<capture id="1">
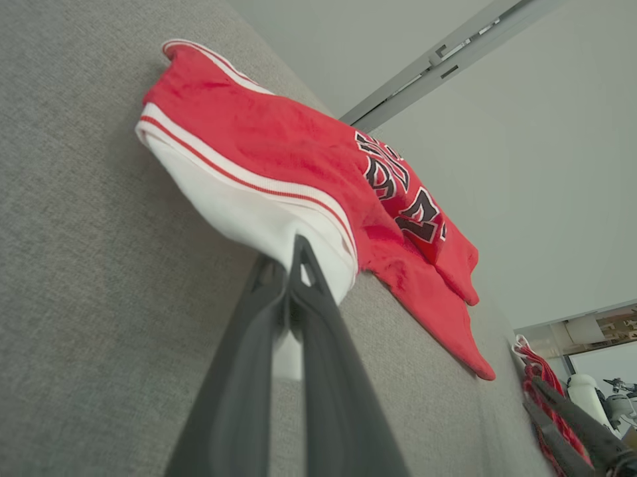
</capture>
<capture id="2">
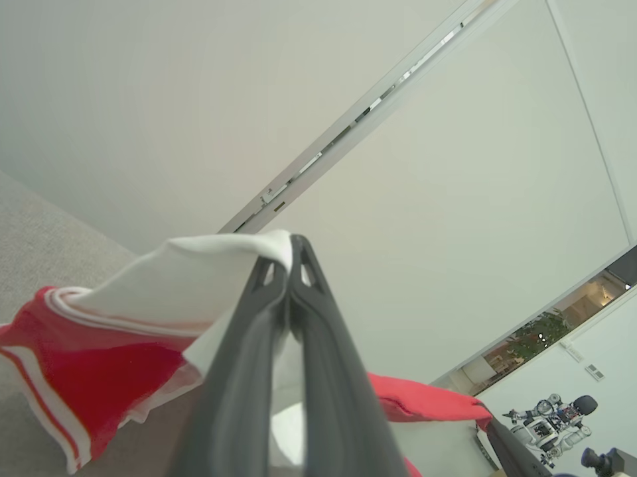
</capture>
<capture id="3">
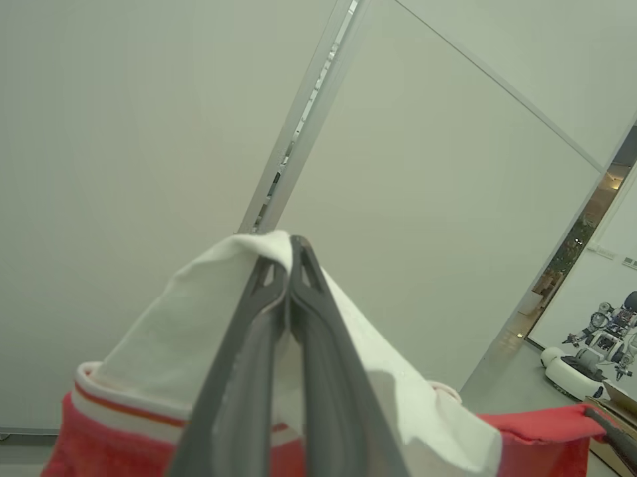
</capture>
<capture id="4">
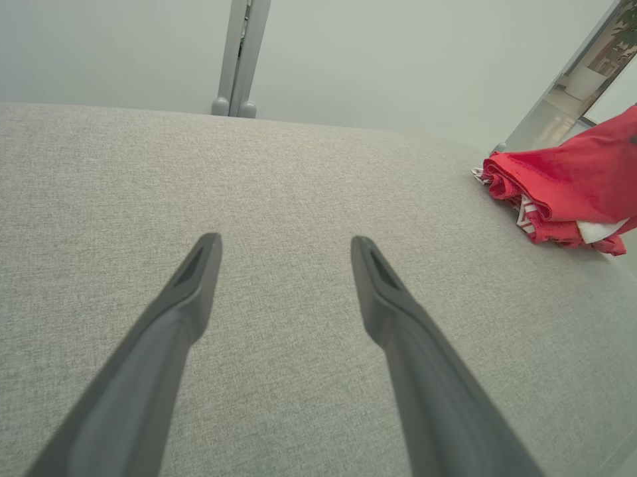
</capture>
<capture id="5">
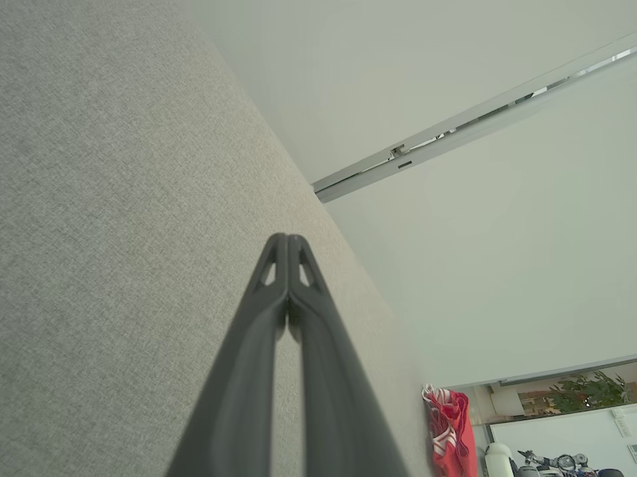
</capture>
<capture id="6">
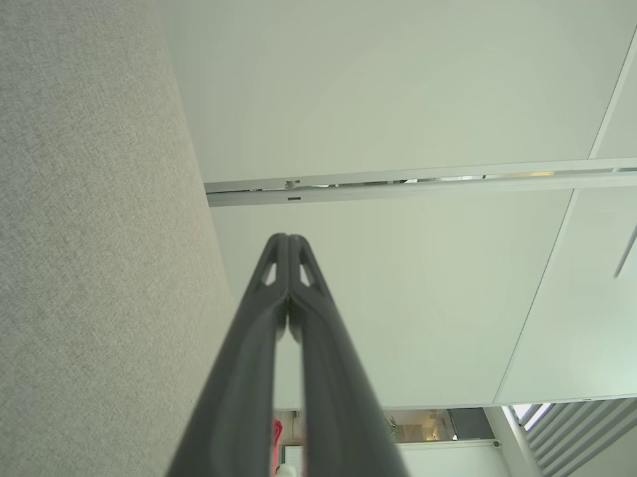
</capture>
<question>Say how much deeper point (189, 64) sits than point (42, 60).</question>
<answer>20.1 inches</answer>
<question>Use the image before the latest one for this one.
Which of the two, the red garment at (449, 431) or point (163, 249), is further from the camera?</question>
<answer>the red garment at (449, 431)</answer>
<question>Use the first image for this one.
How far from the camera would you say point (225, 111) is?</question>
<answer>6.3 inches</answer>
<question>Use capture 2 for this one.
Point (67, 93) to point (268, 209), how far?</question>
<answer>19.1 inches</answer>
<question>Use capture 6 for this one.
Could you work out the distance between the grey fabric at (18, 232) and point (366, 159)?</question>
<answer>29.9 inches</answer>
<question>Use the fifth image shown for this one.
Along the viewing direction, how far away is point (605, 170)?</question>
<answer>31.9 inches</answer>
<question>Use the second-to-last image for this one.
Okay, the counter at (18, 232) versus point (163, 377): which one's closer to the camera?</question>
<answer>the counter at (18, 232)</answer>
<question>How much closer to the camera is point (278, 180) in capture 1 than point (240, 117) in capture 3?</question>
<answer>17.8 inches</answer>
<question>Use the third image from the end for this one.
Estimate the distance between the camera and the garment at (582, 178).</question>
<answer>17.6 inches</answer>
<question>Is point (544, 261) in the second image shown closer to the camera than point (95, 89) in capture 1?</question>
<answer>no</answer>
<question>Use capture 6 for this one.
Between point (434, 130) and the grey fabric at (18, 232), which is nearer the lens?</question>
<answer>the grey fabric at (18, 232)</answer>
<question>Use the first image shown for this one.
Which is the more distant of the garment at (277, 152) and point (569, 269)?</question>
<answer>point (569, 269)</answer>
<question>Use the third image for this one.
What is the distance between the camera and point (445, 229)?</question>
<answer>36.4 inches</answer>
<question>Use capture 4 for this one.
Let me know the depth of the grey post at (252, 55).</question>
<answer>26.4 inches</answer>
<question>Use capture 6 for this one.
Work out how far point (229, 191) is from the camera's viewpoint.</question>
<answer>33.8 inches</answer>
